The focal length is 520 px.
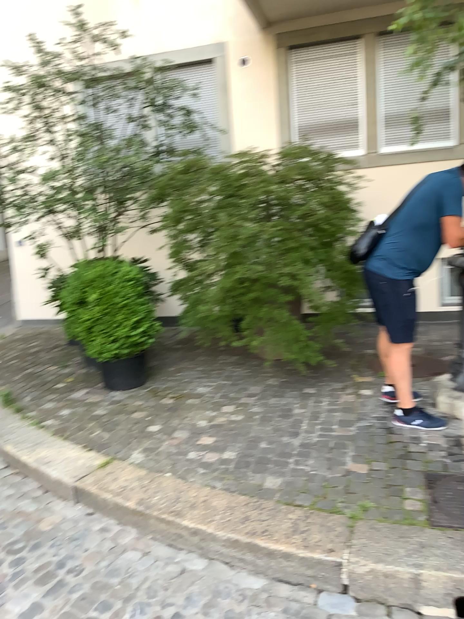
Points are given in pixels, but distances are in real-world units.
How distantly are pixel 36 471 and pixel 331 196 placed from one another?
2925mm

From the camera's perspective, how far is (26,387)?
15.0 feet

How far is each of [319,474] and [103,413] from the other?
1746 mm

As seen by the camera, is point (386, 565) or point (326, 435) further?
point (326, 435)

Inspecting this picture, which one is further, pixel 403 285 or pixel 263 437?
pixel 263 437

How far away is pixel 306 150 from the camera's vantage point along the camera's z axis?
4.28m

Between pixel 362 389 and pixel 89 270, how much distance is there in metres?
2.31

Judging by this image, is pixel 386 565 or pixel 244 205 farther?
pixel 244 205

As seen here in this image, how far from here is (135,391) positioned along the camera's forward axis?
4.17 m

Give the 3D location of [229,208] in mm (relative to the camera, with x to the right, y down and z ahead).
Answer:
(-26, -776, 4020)

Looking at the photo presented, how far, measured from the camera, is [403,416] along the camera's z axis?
10.6 ft

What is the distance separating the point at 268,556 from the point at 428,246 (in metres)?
1.83

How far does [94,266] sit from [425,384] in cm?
275

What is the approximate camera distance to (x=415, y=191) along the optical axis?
116 inches

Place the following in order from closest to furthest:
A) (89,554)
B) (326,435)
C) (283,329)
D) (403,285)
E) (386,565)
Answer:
(386,565)
(89,554)
(403,285)
(326,435)
(283,329)

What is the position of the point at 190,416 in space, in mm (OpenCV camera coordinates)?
(-295, 760, 3629)

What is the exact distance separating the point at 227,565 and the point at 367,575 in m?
0.61

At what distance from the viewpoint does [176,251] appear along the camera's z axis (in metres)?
4.47

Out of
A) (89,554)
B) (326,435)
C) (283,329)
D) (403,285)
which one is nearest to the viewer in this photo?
(89,554)

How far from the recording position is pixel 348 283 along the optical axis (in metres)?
4.11

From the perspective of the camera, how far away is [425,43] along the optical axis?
2389 millimetres

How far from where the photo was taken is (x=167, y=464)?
2963 mm

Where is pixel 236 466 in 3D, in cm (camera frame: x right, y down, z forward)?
(2, 88, 287)
